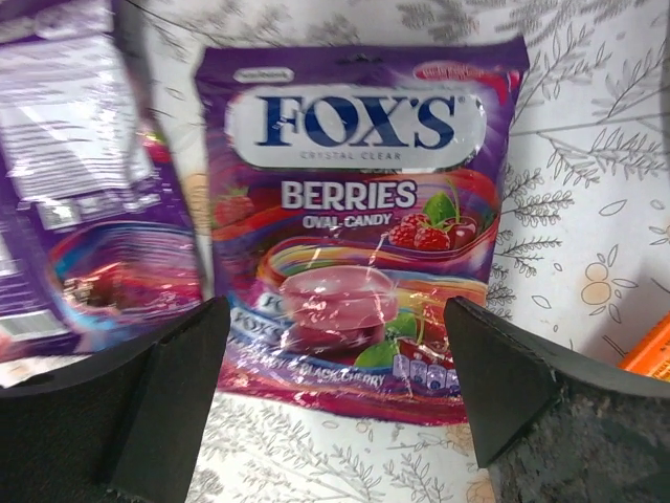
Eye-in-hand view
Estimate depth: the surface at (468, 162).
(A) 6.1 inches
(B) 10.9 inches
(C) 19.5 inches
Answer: (A) 6.1 inches
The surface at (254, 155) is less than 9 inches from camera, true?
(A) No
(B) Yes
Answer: (B) Yes
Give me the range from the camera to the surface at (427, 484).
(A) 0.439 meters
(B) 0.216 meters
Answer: (B) 0.216 meters
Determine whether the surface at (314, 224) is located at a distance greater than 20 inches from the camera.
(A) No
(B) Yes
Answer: (A) No
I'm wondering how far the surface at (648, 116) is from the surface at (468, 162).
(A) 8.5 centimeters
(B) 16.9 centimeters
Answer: (A) 8.5 centimeters
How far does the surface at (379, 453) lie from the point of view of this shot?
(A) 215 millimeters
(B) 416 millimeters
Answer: (A) 215 millimeters
